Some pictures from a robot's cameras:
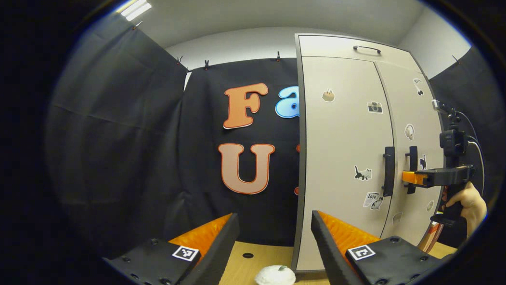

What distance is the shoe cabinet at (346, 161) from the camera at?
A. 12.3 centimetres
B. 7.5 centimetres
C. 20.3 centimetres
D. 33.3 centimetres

D.

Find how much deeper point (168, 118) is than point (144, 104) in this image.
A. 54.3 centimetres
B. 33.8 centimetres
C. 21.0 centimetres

C.

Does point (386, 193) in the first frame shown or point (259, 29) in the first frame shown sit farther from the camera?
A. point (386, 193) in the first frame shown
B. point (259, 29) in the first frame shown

B.

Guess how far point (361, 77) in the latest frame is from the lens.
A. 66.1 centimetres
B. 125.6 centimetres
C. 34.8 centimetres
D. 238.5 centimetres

C.

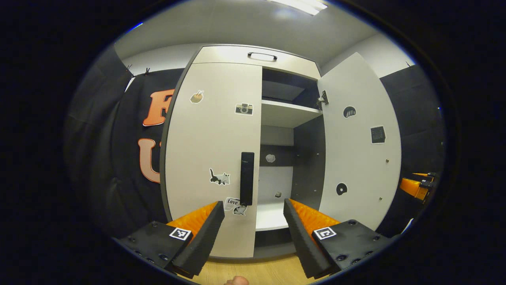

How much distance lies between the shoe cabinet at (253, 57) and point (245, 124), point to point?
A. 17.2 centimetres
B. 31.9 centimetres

B.

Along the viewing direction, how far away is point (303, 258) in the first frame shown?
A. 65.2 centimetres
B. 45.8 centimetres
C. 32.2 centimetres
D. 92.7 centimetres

C.

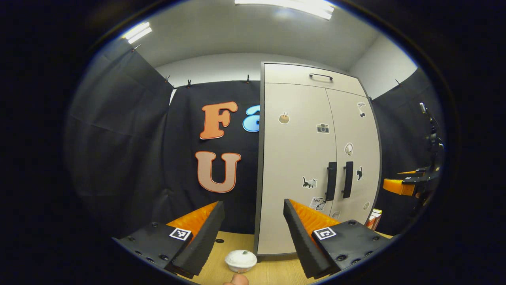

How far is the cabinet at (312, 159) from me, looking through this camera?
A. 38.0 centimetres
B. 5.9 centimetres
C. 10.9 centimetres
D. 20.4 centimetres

A.

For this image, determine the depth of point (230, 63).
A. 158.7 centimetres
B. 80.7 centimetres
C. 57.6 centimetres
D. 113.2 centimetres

A.

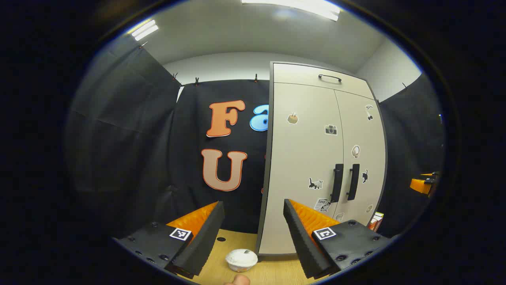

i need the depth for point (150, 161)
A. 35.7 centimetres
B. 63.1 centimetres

B.

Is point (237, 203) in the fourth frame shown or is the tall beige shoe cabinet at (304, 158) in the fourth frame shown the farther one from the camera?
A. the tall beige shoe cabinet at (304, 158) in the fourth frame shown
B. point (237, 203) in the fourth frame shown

B.

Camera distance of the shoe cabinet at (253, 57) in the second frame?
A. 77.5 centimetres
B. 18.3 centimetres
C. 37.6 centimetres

C.

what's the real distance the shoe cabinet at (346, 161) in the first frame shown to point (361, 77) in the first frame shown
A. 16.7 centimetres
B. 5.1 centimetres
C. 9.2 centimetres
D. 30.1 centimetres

D.

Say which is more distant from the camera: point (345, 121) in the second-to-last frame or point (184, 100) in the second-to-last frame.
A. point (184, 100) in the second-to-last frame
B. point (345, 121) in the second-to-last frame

A.

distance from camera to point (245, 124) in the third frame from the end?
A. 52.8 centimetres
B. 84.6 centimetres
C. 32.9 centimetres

C.

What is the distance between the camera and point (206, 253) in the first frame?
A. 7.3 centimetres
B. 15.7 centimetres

A.

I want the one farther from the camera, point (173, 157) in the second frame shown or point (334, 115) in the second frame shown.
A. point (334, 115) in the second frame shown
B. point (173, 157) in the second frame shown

A.

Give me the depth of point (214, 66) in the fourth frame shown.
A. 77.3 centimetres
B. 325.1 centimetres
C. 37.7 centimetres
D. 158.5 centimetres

D.

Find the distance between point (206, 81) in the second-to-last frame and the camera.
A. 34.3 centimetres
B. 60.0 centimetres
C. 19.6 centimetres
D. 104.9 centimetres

D.

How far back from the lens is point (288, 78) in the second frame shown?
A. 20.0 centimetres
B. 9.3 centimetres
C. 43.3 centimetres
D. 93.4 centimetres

C.

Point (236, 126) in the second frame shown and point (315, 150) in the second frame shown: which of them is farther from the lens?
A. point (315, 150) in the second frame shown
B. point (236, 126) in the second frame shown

A.

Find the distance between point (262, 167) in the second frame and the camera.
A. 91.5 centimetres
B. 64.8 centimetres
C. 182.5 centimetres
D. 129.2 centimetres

B.

